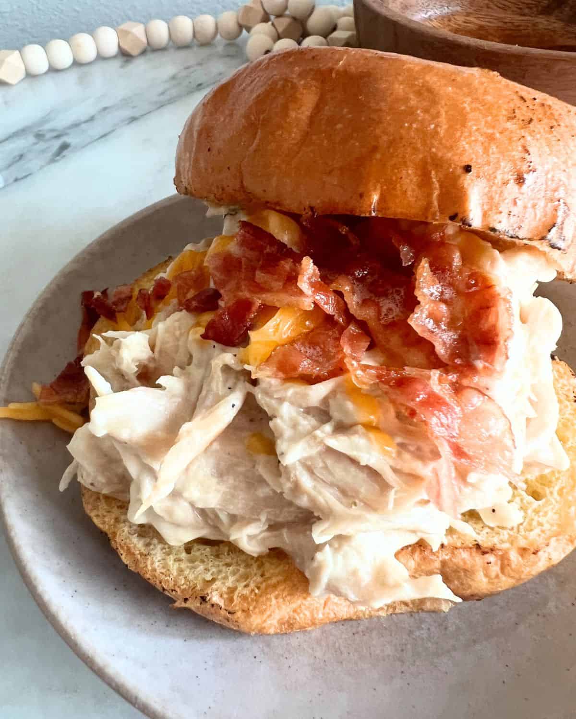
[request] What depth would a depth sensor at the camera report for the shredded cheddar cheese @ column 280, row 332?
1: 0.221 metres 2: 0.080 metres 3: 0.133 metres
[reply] 1
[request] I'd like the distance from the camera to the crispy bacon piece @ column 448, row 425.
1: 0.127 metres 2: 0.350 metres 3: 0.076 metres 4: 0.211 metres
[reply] 4
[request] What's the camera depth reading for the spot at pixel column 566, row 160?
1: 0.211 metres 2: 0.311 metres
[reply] 1
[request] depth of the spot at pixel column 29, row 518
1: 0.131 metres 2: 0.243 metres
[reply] 2
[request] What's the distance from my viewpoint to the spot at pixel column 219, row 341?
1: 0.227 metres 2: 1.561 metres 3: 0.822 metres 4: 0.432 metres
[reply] 1
